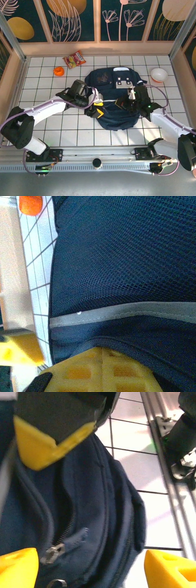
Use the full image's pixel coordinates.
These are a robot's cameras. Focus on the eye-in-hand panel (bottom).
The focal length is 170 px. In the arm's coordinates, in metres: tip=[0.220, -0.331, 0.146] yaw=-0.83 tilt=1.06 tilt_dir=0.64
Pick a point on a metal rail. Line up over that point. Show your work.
Metal rail: pixel (181, 505)
Where the gripper would land: (80, 573)
Error right in the image ≈ 0.186 m
Error up in the image ≈ 0.128 m
Image right, in the arm's axes = (cos(yaw), sin(yaw)) = (cos(-0.83), sin(-0.83)) = (0.675, -0.738)
Image up, in the arm's axes = (-sin(yaw), cos(yaw)) = (0.738, 0.675)
Move = error right × image right + error up × image up = 0.186 × (0.675, -0.738) + 0.128 × (0.738, 0.675) = (0.220, -0.051) m
Target = tip + move = (0.220, -0.331) + (0.220, -0.051) = (0.440, -0.382) m
Length of the move = √(0.220² + (-0.051)²) = 0.226 m
Lined up already (within 0.02 m)? 0.226 ≥ 0.02, so no
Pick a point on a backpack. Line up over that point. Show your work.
Backpack: pixel (94, 499)
Where the gripper would land: (80, 573)
Error right in the image ≈ 0.012 m
Error up in the image ≈ 0.069 m
Image right, in the arm's axes = (cos(yaw), sin(yaw)) = (cos(-0.83), sin(-0.83)) = (0.675, -0.738)
Image up, in the arm's axes = (-sin(yaw), cos(yaw)) = (0.738, 0.675)
Move = error right × image right + error up × image up = 0.012 × (0.675, -0.738) + 0.069 × (0.738, 0.675) = (0.059, 0.038) m
Target = tip + move = (0.220, -0.331) + (0.059, 0.038) = (0.279, -0.293) m
Length of the move = √(0.059² + 0.038²) = 0.070 m
Lined up already (within 0.02 m)? 0.070 ≥ 0.02, so no
